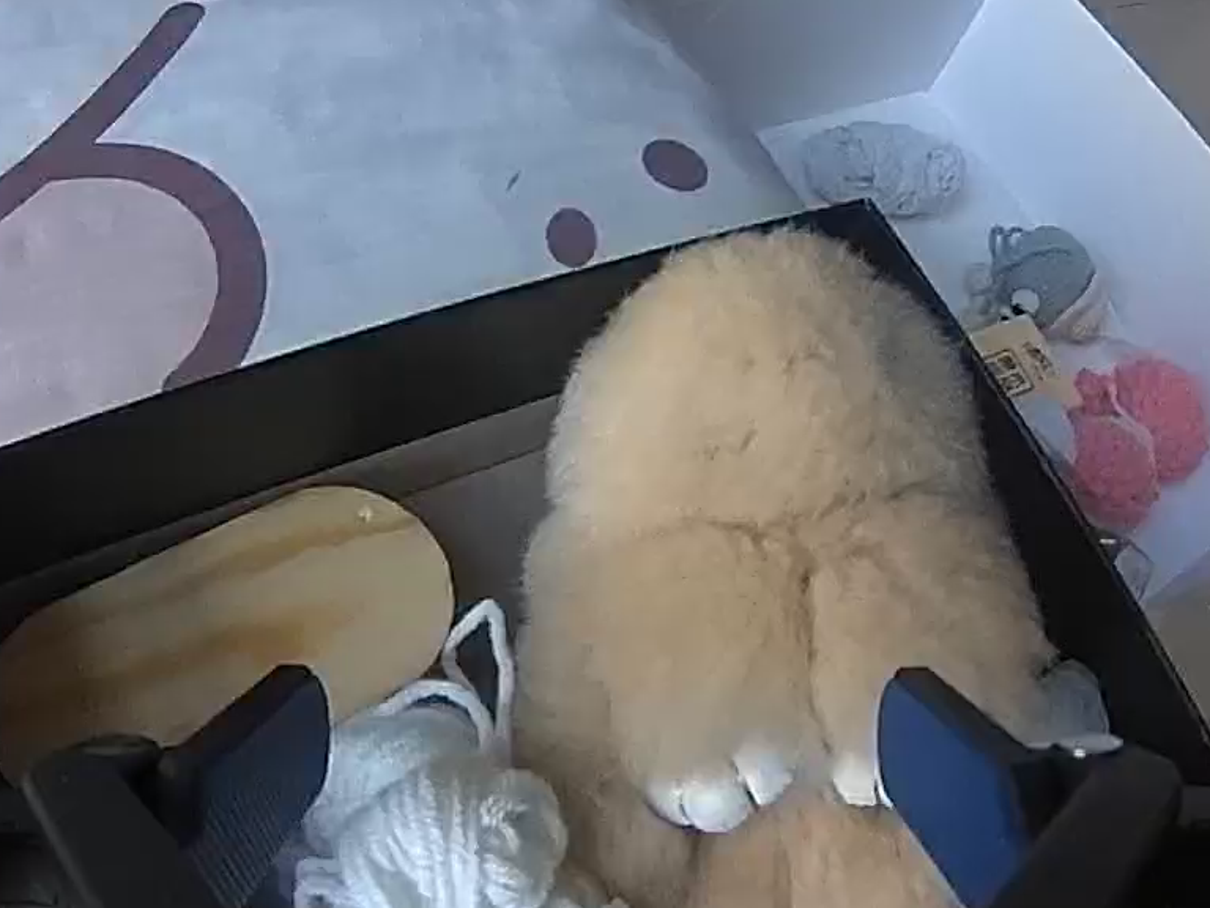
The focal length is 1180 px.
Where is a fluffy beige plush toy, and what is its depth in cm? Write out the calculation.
Position in the image: (764, 509)
Endpoints: (520, 729), (1012, 536)
Span in pixels = sqrt((1012 - 520)^2 + (729 - 536)^2) = 529 px
Physical span: about 9.1 cm
Depth = focal length * physical span / span in pixels = 1180 * 9.1 / 529 = 20.3 cm
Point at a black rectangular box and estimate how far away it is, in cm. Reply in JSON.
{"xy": [227, 402], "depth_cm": 18.6}
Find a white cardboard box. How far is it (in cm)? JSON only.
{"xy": [1160, 101], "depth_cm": 52.1}
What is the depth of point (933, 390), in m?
0.209
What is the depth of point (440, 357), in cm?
21.0
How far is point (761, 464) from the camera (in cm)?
19.5
